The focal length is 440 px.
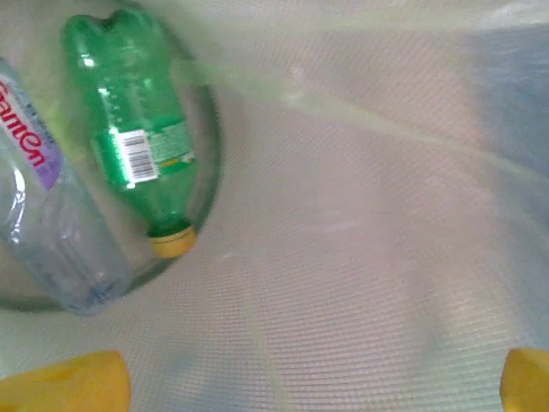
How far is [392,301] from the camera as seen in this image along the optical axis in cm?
20.9

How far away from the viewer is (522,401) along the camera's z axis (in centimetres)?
8.2

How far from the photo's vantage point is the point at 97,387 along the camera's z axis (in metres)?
0.085

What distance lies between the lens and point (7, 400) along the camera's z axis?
75mm

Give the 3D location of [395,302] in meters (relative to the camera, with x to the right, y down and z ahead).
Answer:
(0.058, 0.046, 0.208)

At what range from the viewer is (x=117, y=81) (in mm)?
271

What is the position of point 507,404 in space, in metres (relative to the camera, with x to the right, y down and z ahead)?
(0.048, 0.041, 0.088)

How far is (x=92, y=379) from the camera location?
84 mm

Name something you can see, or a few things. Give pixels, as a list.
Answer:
- clear bottle (25, 191)
- green bottle (132, 135)

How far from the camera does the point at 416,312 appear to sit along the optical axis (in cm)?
19.8

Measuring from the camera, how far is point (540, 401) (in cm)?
7.5
